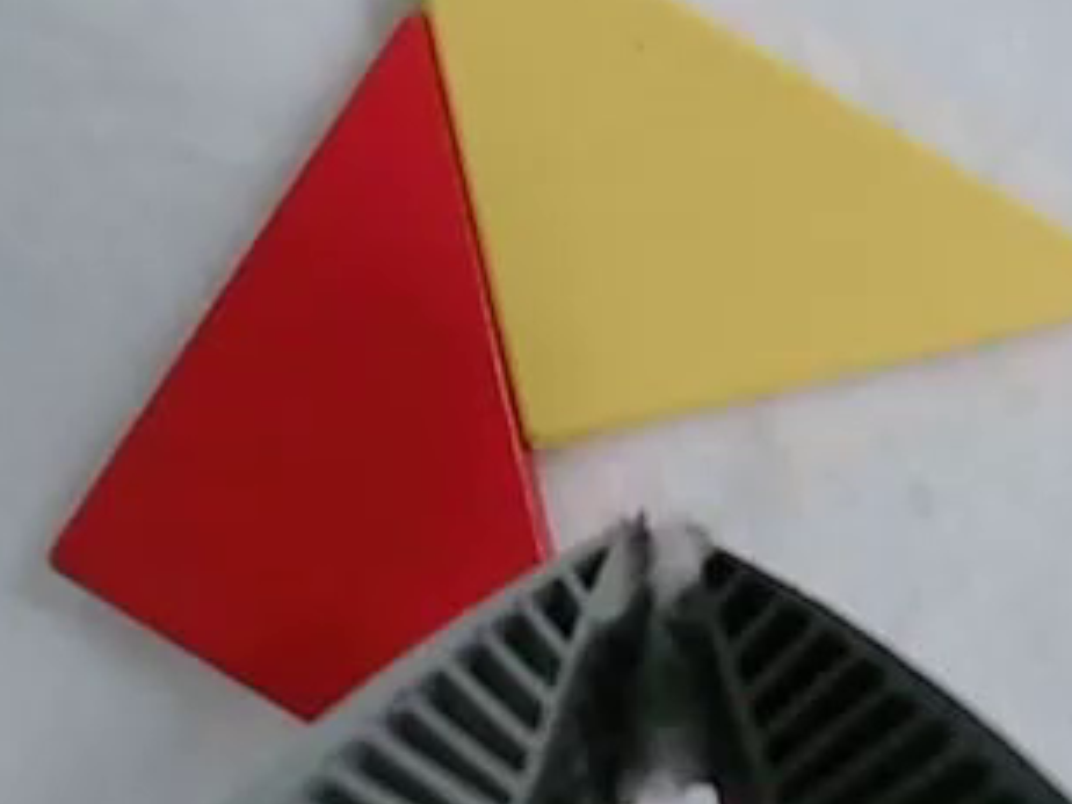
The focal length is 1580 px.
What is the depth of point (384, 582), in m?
0.158
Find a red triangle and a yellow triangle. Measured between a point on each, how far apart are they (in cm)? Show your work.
Red triangle: pixel (321, 419), depth: about 15.9 cm
Yellow triangle: pixel (690, 189), depth: about 15.6 cm
Difference across the image: about 4.4 cm
Depth difference = 15.9 - 15.6 = 0.3 cm
Straight-line distance = sqrt(difference across the image^2 + depth difference^2) = sqrt(4.4^2 + 0.3^2) = 4.4 cm
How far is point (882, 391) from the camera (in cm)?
16.0
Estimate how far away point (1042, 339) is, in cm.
15.9
